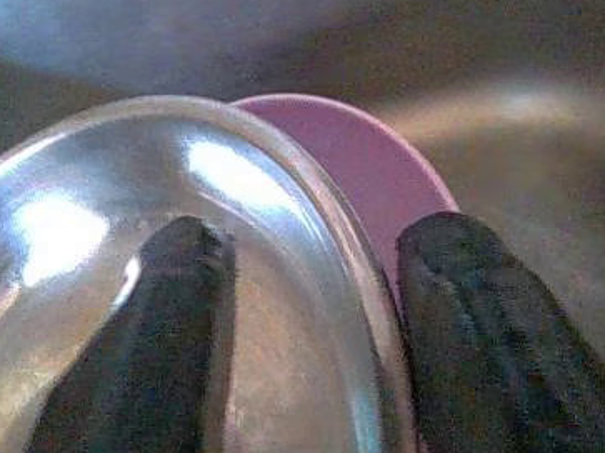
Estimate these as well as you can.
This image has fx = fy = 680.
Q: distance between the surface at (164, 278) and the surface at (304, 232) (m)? 0.044
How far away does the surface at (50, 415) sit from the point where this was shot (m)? 0.063
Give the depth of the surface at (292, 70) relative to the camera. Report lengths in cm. 30.1
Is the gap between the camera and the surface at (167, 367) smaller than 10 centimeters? yep
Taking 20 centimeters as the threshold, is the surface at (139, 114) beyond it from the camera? nope
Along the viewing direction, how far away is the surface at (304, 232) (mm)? 118
